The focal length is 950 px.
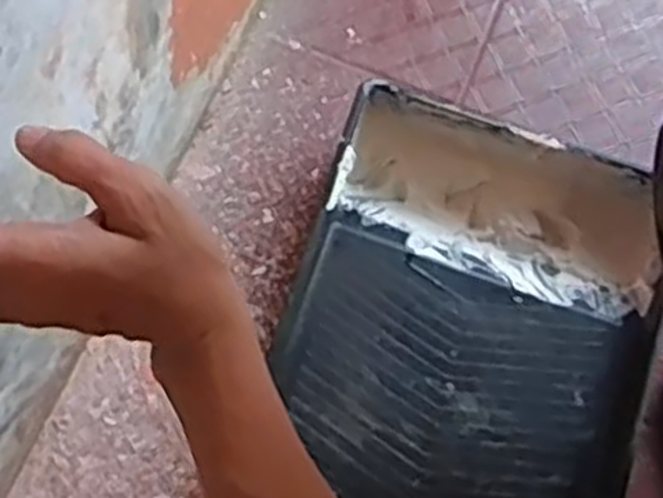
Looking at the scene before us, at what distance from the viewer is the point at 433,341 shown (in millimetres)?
788

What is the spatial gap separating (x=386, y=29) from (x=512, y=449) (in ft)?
1.286

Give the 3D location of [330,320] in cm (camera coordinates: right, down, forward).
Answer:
(-0.3, 5.5, 77.5)

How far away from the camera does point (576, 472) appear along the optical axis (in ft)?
2.493

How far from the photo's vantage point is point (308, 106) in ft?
2.841

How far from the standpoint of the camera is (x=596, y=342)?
797mm

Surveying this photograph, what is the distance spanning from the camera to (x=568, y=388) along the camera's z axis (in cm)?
78.6

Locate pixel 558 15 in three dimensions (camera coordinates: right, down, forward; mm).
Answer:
(216, -225, 913)

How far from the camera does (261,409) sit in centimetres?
38.6

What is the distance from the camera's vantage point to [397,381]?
2.547 ft

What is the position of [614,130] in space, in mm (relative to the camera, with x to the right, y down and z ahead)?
(257, -112, 888)

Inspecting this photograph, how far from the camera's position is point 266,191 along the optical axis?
0.838m

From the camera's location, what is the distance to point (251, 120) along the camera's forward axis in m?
0.857
